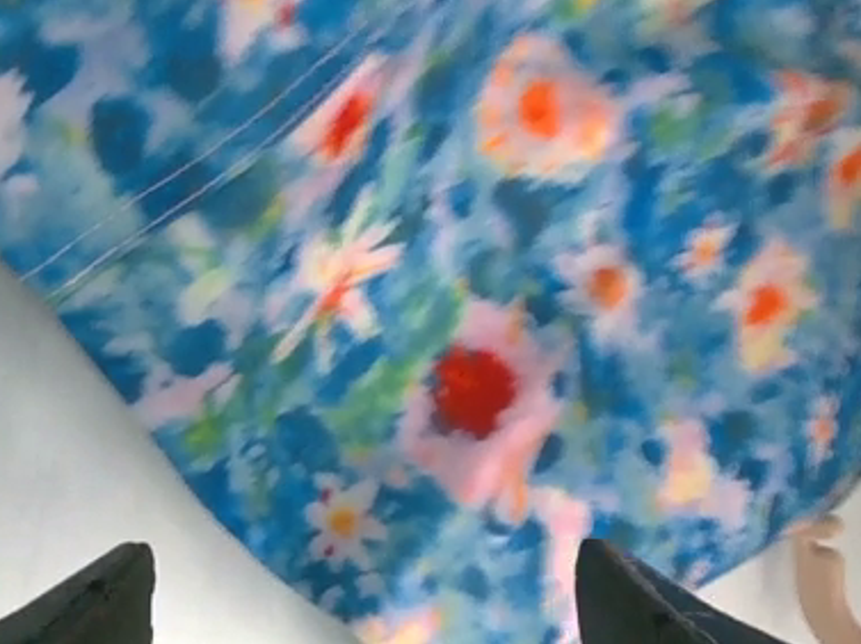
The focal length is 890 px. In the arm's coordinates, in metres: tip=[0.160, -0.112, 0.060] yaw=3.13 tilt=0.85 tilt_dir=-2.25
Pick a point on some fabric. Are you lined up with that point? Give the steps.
Fabric: pixel (487, 231)
Where the gripper would land if lowered straight down: (236, 492)
Error right in the picture ≈ 0.065 m
Error up in the picture ≈ 0.052 m
Picture right, in the arm's axes = (cos(yaw), sin(yaw)) = (cos(3.13), sin(3.13)) = (-1.000, 0.012)
Picture up, in the arm's axes = (-sin(yaw), cos(yaw)) = (-0.012, -1.000)
Move = error right × picture right + error up × picture up = 0.065 × (-1.000, 0.012) + 0.052 × (-0.012, -1.000) = (-0.066, -0.051) m
New position = tip + move = (0.160, -0.112) + (-0.066, -0.051) = (0.094, -0.163) m
Length of the move = √((-0.066)² + (-0.051)²) = 0.083 m
Lined up (within 0.02 m)? 0.083 ≥ 0.02, so no
